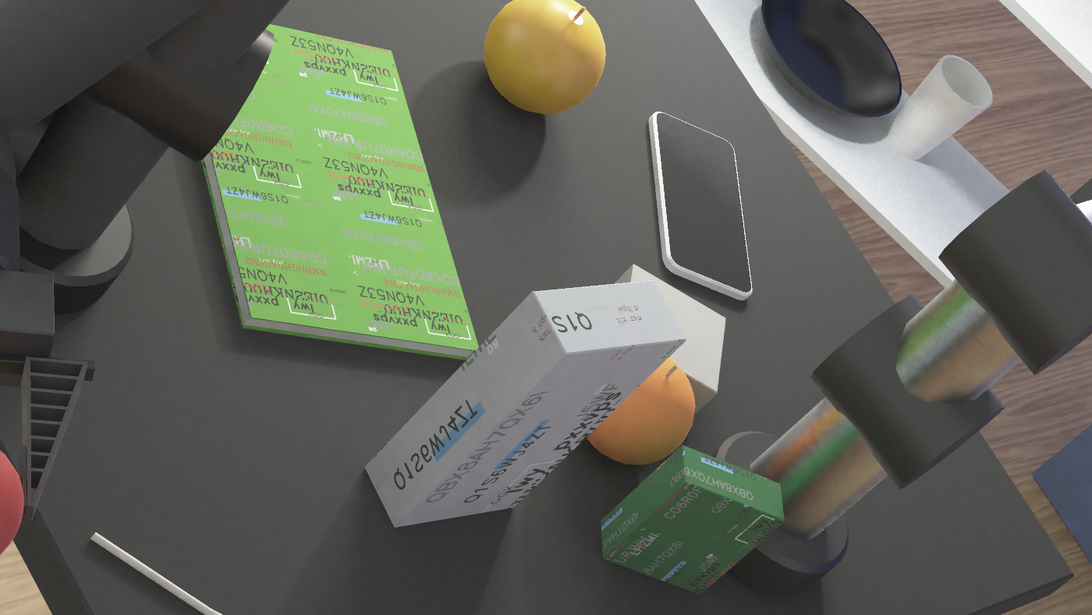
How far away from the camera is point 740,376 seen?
1.879 metres

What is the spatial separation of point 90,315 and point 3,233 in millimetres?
190

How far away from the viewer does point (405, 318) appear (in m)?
1.707

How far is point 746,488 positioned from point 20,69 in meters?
0.509

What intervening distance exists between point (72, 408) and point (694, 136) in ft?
2.431

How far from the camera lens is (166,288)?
1.624 m

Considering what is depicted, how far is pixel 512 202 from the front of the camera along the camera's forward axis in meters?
1.850

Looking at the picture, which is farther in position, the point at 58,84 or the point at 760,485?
the point at 760,485

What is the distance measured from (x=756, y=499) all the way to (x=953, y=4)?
2.598 m

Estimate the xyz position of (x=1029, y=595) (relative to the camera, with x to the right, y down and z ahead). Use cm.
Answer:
(32.8, 19.6, 192.9)

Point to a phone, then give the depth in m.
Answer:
[699, 206], 1.950 m

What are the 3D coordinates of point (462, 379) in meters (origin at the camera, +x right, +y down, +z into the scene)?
(-0.046, 0.040, 1.564)

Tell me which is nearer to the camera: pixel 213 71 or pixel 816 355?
pixel 213 71

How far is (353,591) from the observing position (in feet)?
5.145

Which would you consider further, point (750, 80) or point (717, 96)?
point (750, 80)

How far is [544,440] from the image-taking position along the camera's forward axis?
1.604m

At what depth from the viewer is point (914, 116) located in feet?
9.129

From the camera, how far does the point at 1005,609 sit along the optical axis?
1.928 meters
